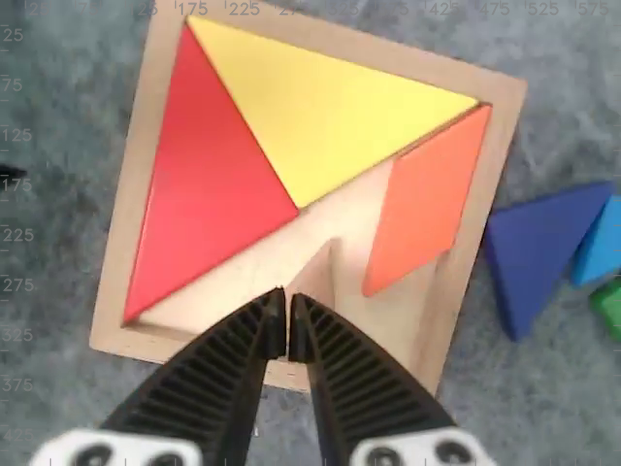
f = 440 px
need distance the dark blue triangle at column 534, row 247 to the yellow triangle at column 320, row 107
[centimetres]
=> 8.7 centimeters
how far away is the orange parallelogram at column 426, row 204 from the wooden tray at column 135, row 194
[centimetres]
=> 9.6 centimeters
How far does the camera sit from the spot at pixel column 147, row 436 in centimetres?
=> 7.6 centimeters
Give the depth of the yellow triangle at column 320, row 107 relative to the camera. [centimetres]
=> 14.2 centimeters
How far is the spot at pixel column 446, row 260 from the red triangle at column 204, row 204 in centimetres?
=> 8.4 centimeters
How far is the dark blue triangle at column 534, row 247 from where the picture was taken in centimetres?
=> 15.3 centimeters
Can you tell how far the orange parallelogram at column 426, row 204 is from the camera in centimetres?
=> 14.8 centimeters
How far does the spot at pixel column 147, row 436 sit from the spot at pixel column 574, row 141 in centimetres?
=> 16.1 centimeters
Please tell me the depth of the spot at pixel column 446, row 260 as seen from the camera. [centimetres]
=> 15.2 centimeters
